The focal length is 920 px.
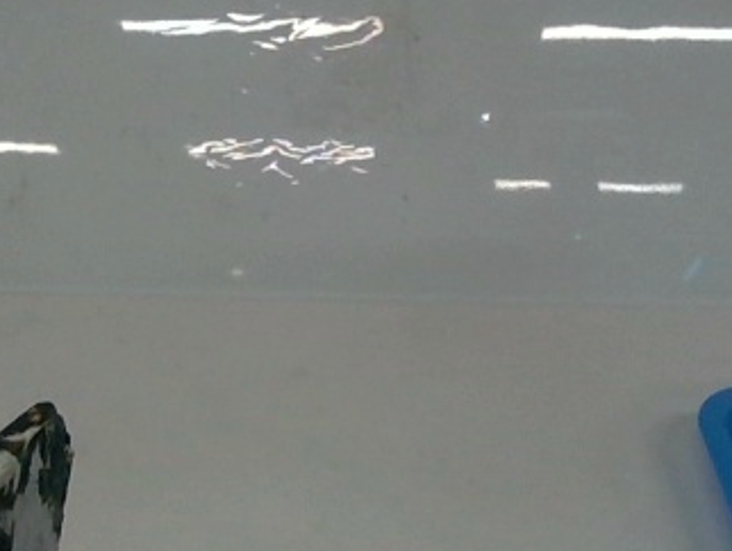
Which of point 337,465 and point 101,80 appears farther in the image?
point 101,80

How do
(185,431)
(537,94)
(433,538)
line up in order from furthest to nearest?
(537,94), (185,431), (433,538)

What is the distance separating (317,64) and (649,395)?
308mm

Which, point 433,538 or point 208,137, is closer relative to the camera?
point 433,538

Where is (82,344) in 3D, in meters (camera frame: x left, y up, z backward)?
(0.184, -0.045, -0.606)

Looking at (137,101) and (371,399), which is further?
(137,101)

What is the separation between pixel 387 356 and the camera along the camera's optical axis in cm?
59.1

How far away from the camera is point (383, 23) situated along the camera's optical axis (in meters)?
0.622

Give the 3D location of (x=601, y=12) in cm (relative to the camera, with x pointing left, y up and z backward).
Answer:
(-15.9, 17.7, -60.8)

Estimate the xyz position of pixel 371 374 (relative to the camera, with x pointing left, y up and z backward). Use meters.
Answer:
(-0.004, -0.061, -0.574)

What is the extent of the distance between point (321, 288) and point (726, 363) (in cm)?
27.4

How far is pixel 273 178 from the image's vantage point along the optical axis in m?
0.651

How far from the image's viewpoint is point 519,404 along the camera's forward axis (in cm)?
54.6

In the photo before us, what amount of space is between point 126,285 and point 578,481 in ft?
1.147

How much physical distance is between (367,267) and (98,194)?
0.651ft

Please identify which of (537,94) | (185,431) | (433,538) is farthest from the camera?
(537,94)

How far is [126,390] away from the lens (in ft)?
1.855

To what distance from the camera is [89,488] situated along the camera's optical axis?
49.5 cm

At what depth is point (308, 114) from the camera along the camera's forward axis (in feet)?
2.101

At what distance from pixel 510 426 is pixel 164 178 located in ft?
0.985

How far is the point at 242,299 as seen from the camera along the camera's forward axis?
654 mm

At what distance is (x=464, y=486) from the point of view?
49.0 cm

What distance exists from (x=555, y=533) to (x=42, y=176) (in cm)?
42.8
